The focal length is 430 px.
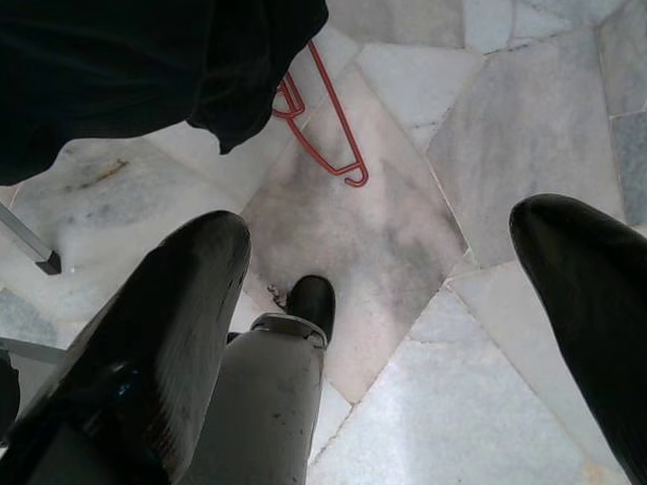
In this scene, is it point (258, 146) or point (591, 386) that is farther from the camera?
point (258, 146)

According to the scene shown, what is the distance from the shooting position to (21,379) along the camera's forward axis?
34.1 centimetres

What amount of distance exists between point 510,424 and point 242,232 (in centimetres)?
66.5

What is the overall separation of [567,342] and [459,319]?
1.920ft

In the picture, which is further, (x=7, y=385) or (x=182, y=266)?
(x=7, y=385)

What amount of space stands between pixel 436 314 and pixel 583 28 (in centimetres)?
50.6

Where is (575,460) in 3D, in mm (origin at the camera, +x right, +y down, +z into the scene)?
(369, 319, 625)

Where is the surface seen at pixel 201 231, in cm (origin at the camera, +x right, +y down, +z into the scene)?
(-2.4, -0.2, 8.4)

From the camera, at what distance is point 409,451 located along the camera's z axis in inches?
25.03

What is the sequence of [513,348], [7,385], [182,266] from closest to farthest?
[182,266], [7,385], [513,348]

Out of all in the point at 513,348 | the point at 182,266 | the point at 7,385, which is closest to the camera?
the point at 182,266

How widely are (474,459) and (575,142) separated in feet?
1.653

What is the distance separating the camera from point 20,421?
0.055 meters

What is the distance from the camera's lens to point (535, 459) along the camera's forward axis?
628 millimetres

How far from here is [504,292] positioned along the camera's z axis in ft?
2.093

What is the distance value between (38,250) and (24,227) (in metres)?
0.040

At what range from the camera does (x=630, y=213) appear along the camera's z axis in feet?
2.105

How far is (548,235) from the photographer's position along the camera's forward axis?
86 mm

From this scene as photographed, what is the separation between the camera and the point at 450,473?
2.075 feet

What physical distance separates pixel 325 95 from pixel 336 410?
0.480 m

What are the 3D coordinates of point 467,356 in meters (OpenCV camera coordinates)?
(0.215, 0.170, 0.636)

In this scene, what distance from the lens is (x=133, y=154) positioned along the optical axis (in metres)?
0.670

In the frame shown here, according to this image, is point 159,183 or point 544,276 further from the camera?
point 159,183
